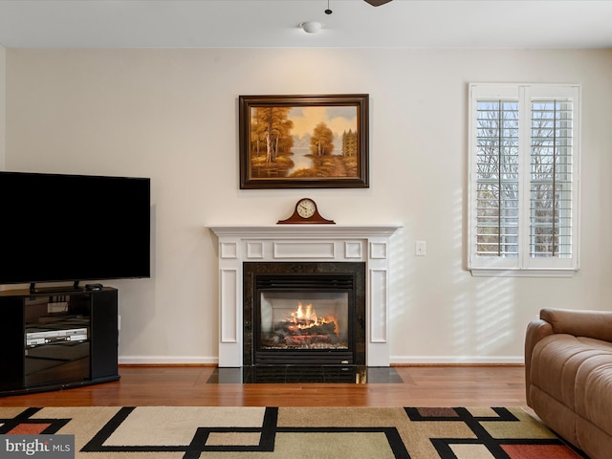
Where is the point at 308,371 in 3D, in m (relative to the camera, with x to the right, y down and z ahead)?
(0.02, 1.14, 4.12)

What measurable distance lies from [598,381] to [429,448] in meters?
0.88

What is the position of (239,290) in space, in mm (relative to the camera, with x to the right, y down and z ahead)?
(-561, 513, 4328)

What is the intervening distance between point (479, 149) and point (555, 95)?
788 mm

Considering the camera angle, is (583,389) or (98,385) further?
(98,385)

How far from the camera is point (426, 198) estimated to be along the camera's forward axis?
4391mm

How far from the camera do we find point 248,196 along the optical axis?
4391 mm

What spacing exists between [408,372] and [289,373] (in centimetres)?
97

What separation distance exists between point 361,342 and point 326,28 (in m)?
2.55

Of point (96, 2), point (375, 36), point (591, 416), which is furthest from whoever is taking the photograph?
point (375, 36)

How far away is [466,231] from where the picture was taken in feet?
14.4

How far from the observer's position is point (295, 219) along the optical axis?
170 inches

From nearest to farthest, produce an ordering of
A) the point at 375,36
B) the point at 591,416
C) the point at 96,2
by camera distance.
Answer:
the point at 591,416 < the point at 96,2 < the point at 375,36

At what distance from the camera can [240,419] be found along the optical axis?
3.07m

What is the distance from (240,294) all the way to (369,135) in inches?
68.5

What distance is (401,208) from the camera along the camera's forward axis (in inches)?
173

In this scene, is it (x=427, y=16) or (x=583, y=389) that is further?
(x=427, y=16)

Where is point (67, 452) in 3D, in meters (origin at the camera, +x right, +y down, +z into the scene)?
(-1.21, 1.13, 2.60)

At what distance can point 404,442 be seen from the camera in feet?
8.96

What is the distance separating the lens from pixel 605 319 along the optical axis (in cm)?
293

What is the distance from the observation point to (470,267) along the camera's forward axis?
4352 millimetres

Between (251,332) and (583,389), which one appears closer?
(583,389)

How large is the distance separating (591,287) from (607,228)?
52cm
